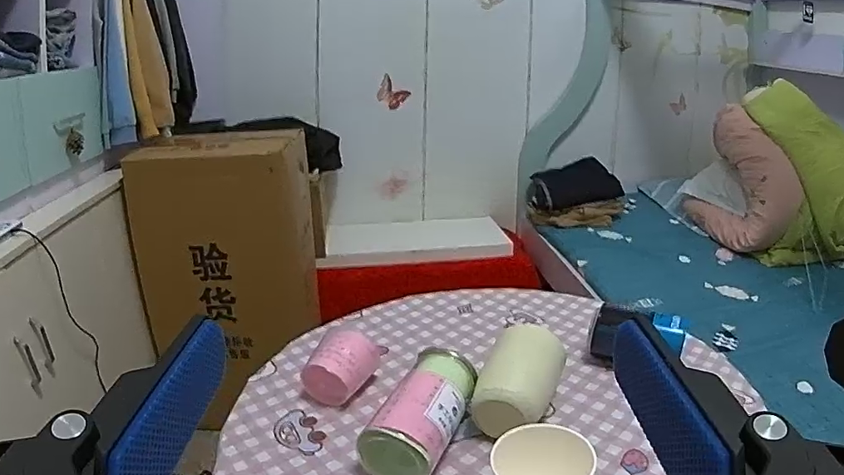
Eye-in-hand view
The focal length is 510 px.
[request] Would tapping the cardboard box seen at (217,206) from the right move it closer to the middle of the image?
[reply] no
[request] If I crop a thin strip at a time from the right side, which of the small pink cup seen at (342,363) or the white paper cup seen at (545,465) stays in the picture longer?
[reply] the small pink cup
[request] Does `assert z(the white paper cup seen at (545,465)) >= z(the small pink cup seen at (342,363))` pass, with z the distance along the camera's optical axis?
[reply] no
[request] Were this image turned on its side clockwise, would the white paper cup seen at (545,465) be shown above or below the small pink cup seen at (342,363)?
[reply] below
